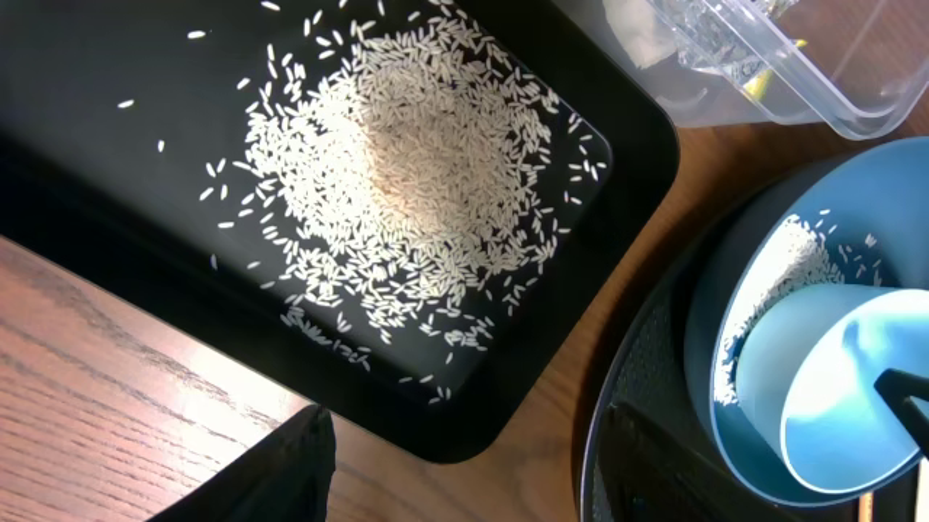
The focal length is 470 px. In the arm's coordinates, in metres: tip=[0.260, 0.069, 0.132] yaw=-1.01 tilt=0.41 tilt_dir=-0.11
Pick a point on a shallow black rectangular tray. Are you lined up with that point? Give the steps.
Shallow black rectangular tray: at (89, 160)
Going straight down, the gripper lands at: (389, 289)
Error right in the image ≈ -0.125 m
Error up in the image ≈ 0.059 m
Image right, in the arm's axes = (cos(yaw), sin(yaw)) = (cos(-1.01), sin(-1.01)) = (0.532, -0.847)
Image up, in the arm's axes = (-sin(yaw), cos(yaw)) = (0.847, 0.532)
Move = error right * image right + error up * image up = -0.125 * (0.532, -0.847) + 0.059 * (0.847, 0.532) = (-0.017, 0.137) m
New position = tip + move = (0.260, 0.069) + (-0.017, 0.137) = (0.243, 0.206) m
Distance to move = sqrt((-0.017)^2 + 0.137^2) = 0.138 m
Lined up (within 0.02 m)? 0.138 >= 0.02, so no
